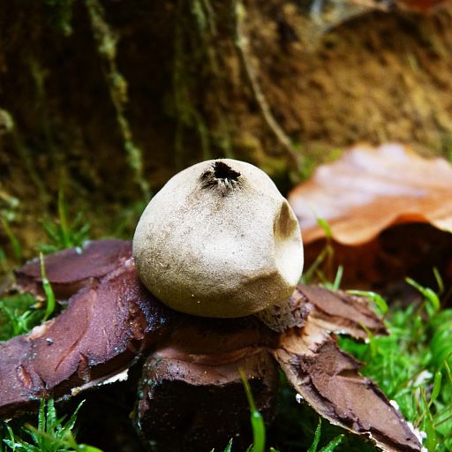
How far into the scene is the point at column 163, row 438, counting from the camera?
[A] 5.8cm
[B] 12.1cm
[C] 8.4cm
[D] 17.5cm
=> B
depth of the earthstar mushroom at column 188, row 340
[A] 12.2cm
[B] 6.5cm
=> A
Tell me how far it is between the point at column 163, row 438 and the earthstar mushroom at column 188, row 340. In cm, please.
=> 1.5cm
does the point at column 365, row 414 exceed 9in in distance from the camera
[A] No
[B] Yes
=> A
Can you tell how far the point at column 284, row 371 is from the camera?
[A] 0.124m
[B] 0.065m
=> A
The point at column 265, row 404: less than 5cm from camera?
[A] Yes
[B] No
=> B
